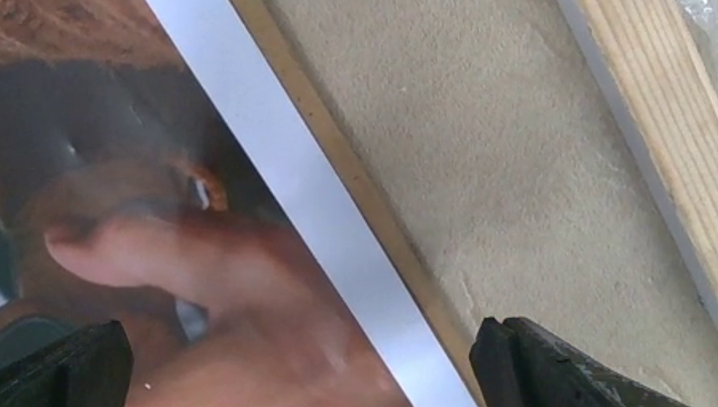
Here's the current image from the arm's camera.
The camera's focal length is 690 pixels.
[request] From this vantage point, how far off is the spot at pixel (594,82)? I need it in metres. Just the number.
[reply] 0.158
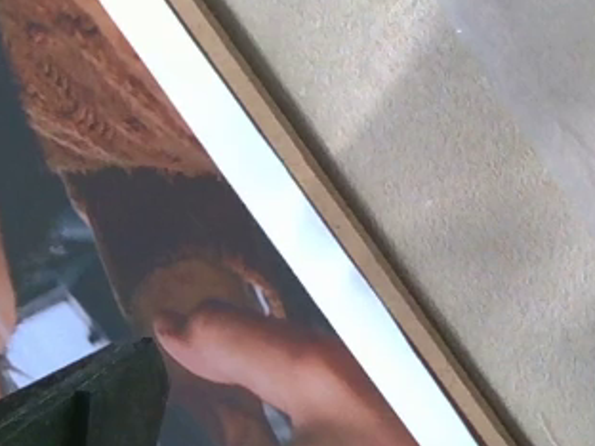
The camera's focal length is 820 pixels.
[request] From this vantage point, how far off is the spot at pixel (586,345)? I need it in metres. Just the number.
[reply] 0.149
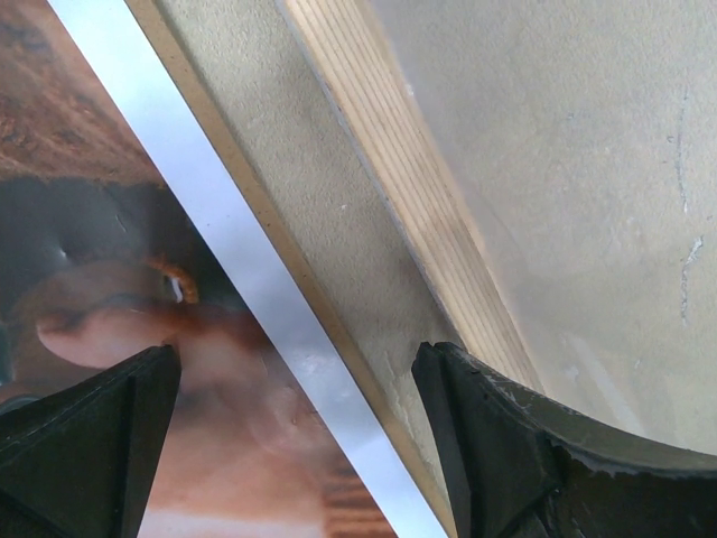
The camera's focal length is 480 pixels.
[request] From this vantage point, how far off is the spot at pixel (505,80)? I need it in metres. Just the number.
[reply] 0.135
